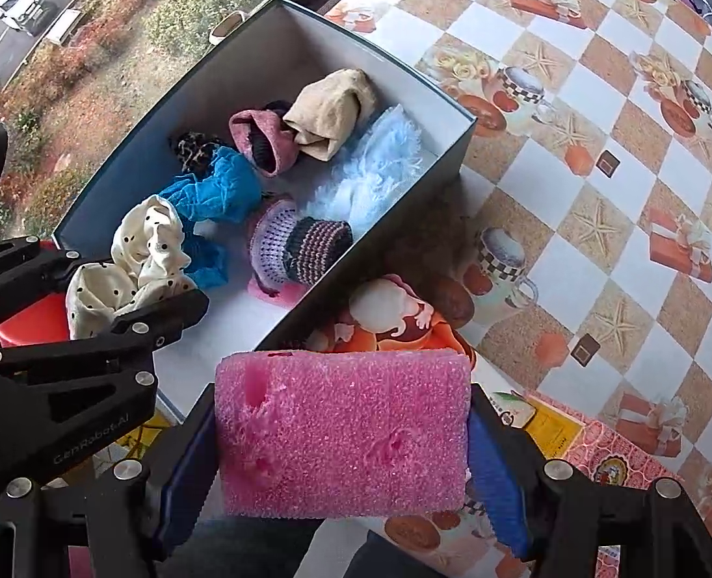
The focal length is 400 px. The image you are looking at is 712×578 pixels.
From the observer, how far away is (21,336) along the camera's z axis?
1.367 feet

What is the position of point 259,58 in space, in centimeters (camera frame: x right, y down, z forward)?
(-8.7, -21.0, 31.4)

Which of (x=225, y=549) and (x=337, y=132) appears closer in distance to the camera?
(x=337, y=132)

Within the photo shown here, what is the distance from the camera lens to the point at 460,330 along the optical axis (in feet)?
1.04

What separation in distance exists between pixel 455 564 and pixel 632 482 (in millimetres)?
207

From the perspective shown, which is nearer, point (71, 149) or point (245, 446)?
point (245, 446)

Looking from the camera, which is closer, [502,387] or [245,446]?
[245,446]

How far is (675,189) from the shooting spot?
30.0 centimetres

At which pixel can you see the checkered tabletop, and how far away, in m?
[631, 153], 0.311 m

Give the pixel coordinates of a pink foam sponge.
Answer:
[343,432]

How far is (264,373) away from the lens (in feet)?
0.33

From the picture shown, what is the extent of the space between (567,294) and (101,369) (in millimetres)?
331

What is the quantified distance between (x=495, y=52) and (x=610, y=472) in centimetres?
37.9

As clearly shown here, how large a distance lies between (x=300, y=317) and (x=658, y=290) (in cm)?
32.0

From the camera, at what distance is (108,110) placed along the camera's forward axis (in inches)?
64.62

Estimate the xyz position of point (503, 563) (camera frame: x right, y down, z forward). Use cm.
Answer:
(13.5, 24.7, 28.2)

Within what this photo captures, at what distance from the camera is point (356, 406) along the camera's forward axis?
0.327 ft

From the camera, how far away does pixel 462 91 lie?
34.0cm

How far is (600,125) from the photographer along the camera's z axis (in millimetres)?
318
